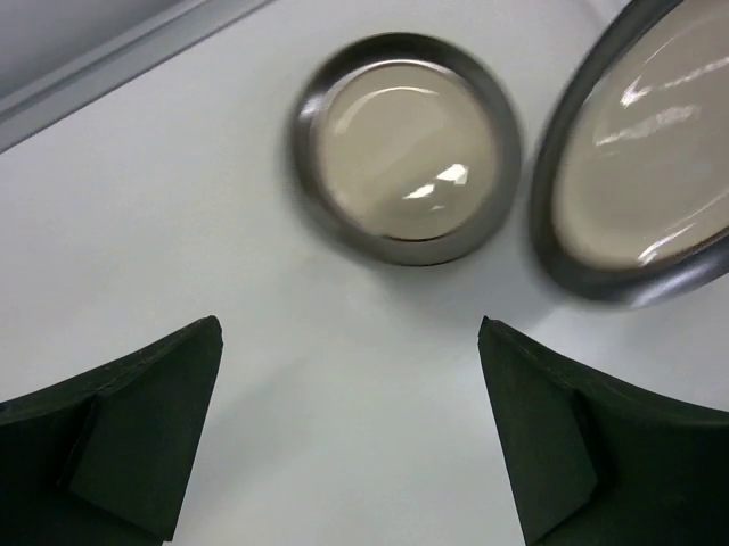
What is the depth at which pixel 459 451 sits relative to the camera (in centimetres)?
42.4

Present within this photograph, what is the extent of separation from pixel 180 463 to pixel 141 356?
3.3 cm

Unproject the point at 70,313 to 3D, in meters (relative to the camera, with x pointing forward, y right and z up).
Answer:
(0.379, -0.256, -0.034)

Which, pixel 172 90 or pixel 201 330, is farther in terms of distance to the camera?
pixel 172 90

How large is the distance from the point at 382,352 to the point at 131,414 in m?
0.335

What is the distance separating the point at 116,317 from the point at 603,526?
1.324 ft

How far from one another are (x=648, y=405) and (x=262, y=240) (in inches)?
14.54

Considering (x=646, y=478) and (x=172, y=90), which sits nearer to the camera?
(x=646, y=478)

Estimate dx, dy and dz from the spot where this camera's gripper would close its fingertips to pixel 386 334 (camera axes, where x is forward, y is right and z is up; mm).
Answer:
(272, 24, -40)

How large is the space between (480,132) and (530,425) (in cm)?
39.1

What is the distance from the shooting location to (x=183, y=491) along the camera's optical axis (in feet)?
0.396

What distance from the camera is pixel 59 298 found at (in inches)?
14.91

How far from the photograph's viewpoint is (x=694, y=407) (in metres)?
0.077

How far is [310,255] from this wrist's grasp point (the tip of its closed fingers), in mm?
273

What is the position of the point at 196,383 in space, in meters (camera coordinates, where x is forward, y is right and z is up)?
(0.128, -0.050, -0.032)

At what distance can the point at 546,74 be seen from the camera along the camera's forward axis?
1.542 ft

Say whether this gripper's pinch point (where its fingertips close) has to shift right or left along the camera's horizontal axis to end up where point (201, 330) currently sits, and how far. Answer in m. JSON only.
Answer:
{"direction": "left", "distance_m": 0.043}

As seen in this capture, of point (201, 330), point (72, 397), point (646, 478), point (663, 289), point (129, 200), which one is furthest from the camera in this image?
point (129, 200)

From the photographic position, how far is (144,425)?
0.099 metres

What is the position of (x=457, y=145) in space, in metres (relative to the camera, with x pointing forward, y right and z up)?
(0.441, 0.088, 0.127)

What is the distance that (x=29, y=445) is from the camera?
0.066 metres

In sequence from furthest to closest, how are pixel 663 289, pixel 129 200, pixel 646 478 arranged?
pixel 129 200
pixel 663 289
pixel 646 478

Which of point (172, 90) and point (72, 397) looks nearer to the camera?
point (72, 397)

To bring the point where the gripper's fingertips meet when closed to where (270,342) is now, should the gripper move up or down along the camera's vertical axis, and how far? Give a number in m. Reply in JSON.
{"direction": "down", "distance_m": 0.044}

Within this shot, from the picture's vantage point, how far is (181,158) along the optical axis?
0.404m

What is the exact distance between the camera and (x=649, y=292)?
0.272 m

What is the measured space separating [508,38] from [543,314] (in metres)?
0.292
